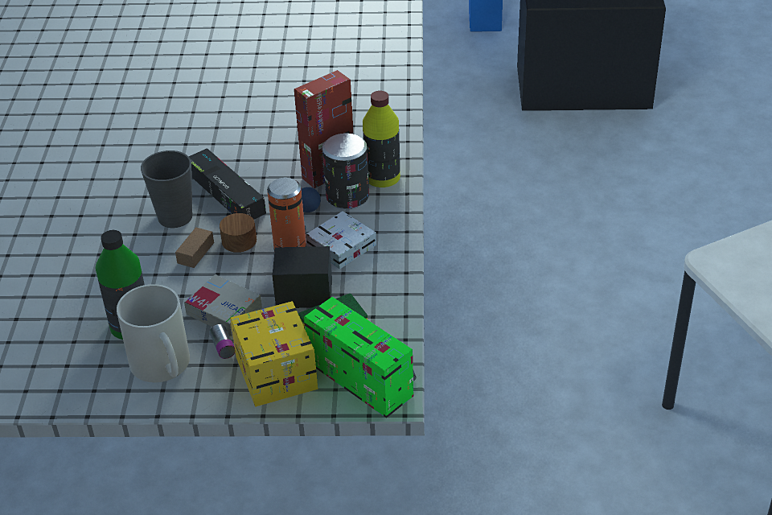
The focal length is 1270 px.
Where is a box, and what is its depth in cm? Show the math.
Location: (195, 247)
Edges: (181, 264), (208, 230)
Size in the image = √((208 - 181)² + (264 - 230)²) = 43 px
True size ≈ 7.2 cm
Depth = focal length · true size / size in the image = 1270 · 7.2 / 43 = 212.7 cm
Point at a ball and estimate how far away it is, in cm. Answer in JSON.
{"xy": [310, 199], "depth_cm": 212.0}
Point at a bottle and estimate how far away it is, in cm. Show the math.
Location: (382, 142)
Edges: (363, 139), (399, 138)
Size in the image = √((399 - 363)² + (139 - 138)²) = 36 px
True size ≈ 6.0 cm
Depth = focal length · true size / size in the image = 1270 · 6.0 / 36 = 211.7 cm
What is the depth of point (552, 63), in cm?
381.6
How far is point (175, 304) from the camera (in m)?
1.857
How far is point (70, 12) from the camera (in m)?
2.672
